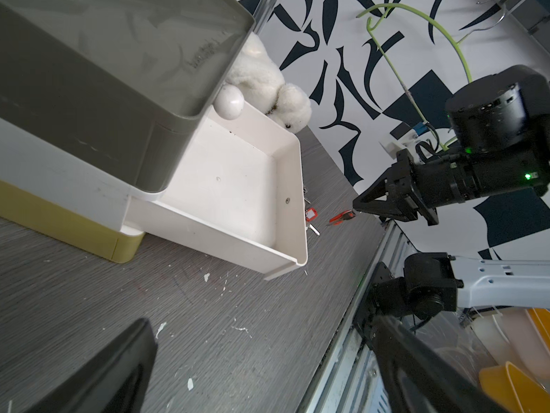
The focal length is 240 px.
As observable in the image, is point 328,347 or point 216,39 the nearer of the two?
point 216,39

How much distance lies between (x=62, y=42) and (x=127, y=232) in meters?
0.147

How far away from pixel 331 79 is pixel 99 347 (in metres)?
0.773

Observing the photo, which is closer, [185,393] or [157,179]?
[157,179]

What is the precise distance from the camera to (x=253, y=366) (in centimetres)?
29.8

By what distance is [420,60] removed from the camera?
0.586 metres

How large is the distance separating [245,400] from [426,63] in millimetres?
734

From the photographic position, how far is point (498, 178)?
264mm

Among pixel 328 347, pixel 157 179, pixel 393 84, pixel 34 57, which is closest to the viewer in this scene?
pixel 34 57

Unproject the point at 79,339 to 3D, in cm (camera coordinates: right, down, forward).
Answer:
(-18.0, 11.4, 20.9)

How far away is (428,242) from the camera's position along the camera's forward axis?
0.726 m

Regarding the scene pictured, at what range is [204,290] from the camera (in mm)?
300

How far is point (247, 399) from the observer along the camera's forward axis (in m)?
0.277

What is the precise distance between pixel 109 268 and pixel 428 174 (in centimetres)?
38.7

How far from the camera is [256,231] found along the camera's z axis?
301mm

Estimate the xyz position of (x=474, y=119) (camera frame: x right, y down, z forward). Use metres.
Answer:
(0.193, -0.079, 0.238)

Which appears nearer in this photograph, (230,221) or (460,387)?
(460,387)

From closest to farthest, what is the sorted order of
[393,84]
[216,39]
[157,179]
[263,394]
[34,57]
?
[34,57], [157,179], [216,39], [263,394], [393,84]

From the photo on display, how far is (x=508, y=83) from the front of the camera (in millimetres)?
224

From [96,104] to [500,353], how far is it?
3.188 ft

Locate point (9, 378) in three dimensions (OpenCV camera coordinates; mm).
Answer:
(-208, 125, 175)

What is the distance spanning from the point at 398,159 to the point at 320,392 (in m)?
0.315

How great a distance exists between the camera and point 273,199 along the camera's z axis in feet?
1.150
